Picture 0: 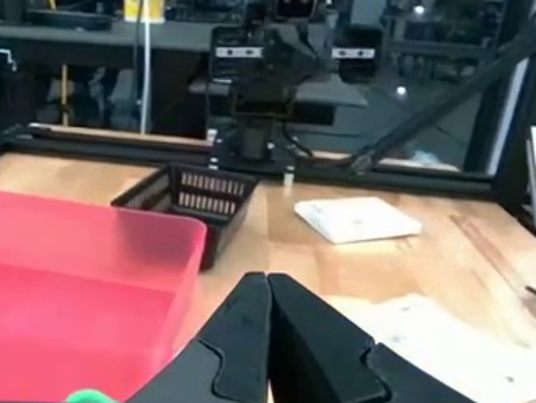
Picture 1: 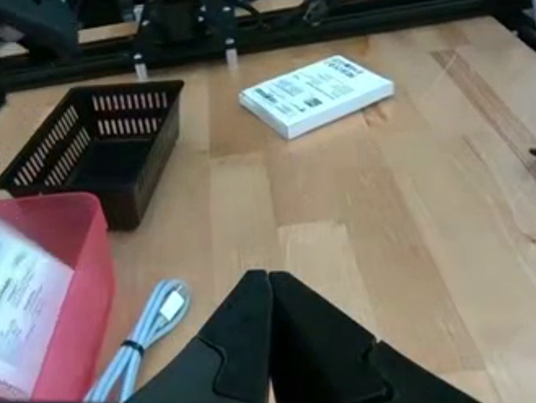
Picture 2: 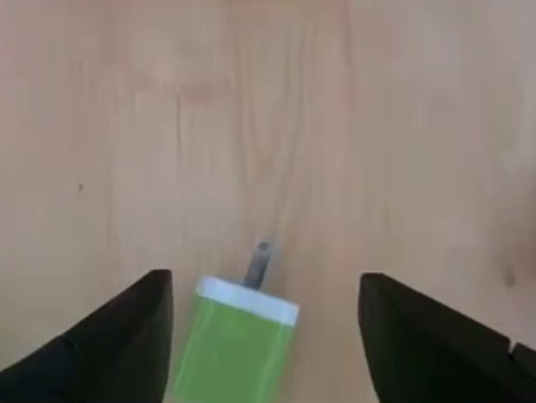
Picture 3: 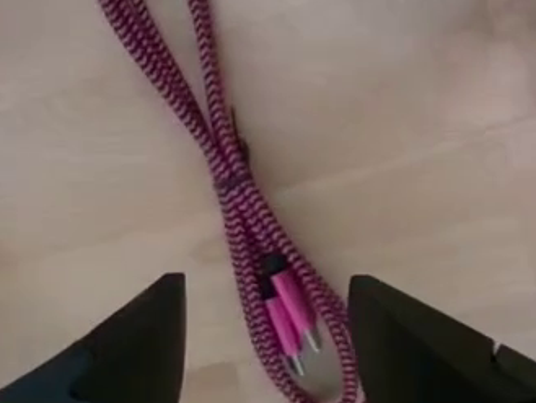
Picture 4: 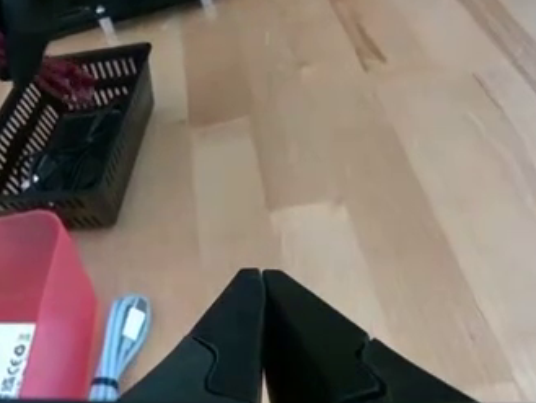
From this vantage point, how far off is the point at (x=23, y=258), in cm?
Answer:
Approximately 30.0 cm
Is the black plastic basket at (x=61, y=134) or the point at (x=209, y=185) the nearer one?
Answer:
The point at (x=209, y=185)
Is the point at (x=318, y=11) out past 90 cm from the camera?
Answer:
No
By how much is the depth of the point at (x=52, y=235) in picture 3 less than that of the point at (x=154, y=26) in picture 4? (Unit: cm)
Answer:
36.9 cm
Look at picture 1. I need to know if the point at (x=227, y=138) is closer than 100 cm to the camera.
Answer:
Yes
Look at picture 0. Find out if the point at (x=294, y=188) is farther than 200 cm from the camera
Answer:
No
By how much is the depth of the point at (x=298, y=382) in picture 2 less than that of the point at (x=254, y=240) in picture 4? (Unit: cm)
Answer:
14.6 cm
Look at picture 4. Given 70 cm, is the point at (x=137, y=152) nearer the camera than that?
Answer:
Yes
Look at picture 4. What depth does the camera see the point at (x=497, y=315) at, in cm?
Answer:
Approximately 27.4 cm
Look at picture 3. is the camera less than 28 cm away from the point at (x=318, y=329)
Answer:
Yes
